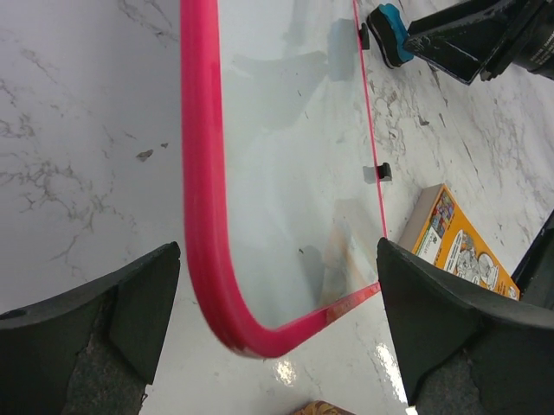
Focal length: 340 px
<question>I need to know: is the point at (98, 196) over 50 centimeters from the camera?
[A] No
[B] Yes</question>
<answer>A</answer>
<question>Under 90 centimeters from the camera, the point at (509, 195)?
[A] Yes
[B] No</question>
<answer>A</answer>
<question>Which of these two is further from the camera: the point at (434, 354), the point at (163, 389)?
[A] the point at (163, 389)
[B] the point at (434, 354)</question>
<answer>A</answer>
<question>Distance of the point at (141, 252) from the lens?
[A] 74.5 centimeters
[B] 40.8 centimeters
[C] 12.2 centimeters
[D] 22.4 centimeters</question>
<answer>D</answer>
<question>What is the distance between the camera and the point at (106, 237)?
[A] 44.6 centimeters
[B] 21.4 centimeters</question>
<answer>B</answer>
